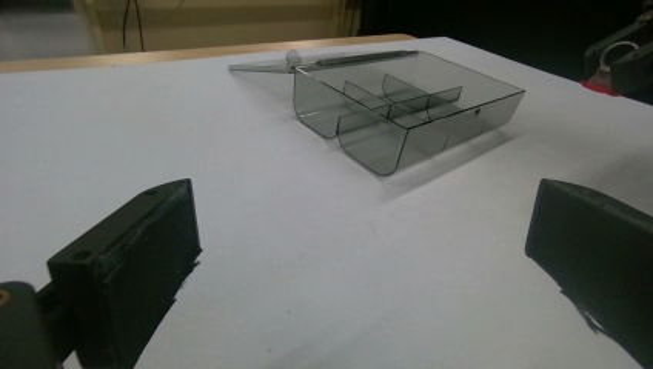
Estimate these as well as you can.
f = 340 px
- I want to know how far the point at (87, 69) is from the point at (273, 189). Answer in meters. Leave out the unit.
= 0.260
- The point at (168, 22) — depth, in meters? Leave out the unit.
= 1.358
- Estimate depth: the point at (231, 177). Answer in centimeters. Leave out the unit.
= 22.2
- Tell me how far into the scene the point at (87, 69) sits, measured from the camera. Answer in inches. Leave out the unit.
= 13.0
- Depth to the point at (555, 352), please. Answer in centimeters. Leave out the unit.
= 15.0
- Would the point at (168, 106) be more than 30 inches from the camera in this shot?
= no
